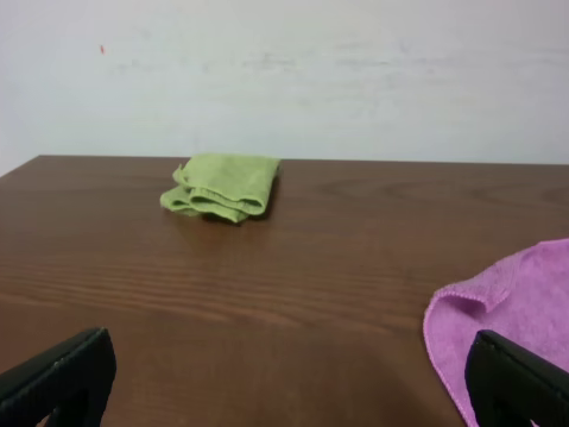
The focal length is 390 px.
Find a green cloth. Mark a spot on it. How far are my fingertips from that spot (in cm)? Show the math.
Where the fingertips would meet: pixel (282, 350), depth ~ 9.5 cm
Green cloth: pixel (225, 182), depth ~ 48.0 cm
Ahead = object depth - fingertip depth = 48.0 - 9.5 = 38.5 cm
Right of the fingertips ~ -7.6 cm
Down from the fingertips ~ -7.2 cm
Distance = sqrt(ahead**2 + right**2 + down**2) = sqrt(38.5**2 + (-7.6)**2 + (-7.2)**2) = 39.9 cm
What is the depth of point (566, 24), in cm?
50.6
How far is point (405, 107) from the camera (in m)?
0.592
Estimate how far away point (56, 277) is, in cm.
39.6
